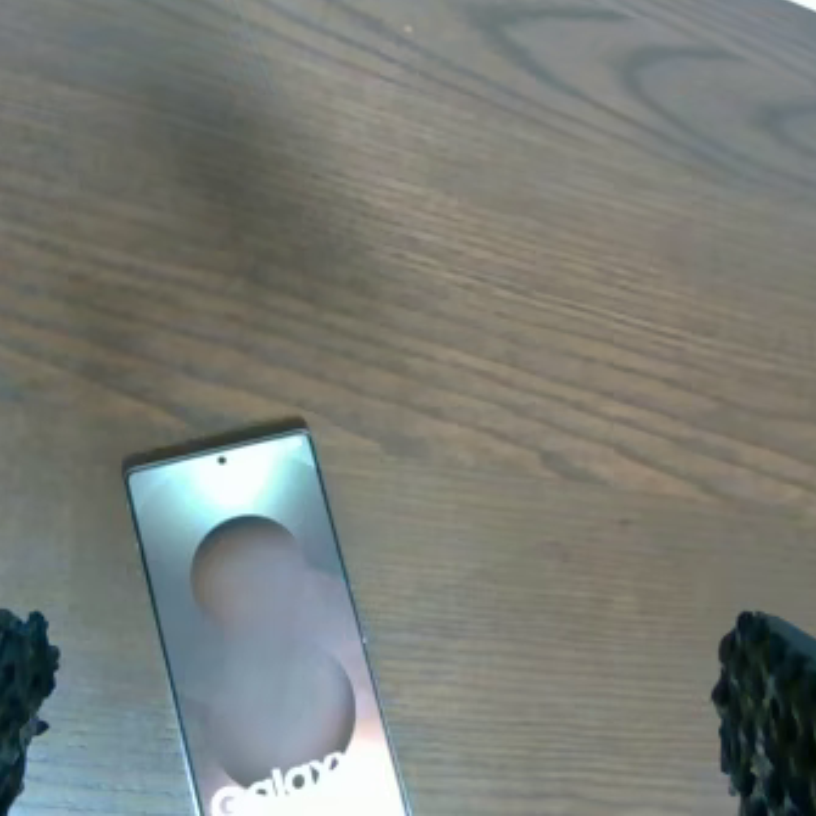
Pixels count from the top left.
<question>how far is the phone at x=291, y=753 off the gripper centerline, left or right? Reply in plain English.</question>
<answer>Maybe 3.6 cm left.</answer>
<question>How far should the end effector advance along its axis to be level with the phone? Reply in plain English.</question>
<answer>Estimated 13.6 cm.</answer>
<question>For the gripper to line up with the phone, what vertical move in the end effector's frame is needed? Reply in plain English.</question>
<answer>Target offset 18.8 cm down.</answer>
